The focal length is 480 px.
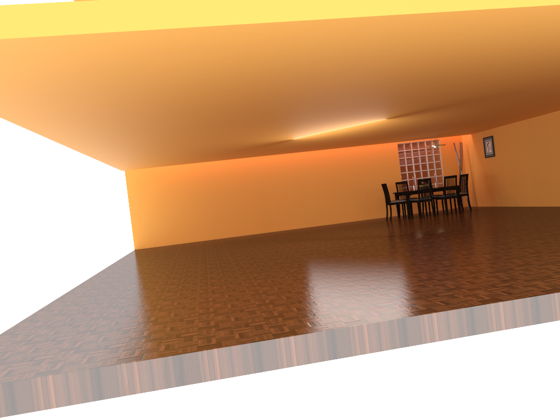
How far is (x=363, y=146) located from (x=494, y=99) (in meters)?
5.17

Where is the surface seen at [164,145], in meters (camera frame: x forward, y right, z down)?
(7.02, -1.67, -0.94)

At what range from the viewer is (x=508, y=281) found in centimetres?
337

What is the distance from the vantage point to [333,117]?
627cm

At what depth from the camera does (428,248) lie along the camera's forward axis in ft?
17.9

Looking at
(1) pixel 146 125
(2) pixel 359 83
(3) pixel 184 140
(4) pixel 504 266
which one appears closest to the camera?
(4) pixel 504 266

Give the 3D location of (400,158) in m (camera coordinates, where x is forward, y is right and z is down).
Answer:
(11.63, 2.89, -1.24)

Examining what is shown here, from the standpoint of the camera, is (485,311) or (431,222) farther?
(431,222)

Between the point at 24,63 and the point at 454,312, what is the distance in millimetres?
2890

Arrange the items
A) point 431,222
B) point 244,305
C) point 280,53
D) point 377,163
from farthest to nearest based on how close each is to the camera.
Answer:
point 377,163 → point 431,222 → point 244,305 → point 280,53

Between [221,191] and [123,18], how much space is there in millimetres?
8465

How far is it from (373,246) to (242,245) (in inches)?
117

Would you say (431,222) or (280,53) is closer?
(280,53)

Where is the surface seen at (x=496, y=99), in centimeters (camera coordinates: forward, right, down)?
(642, 286, -146)

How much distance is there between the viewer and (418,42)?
3341 millimetres

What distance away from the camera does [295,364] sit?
8.75ft

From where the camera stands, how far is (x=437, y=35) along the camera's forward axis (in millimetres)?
3227

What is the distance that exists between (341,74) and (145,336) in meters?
2.54

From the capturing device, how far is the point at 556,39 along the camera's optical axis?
371 centimetres

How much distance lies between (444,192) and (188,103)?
7111mm

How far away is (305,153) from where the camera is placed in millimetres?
11236

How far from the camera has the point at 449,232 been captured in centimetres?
684
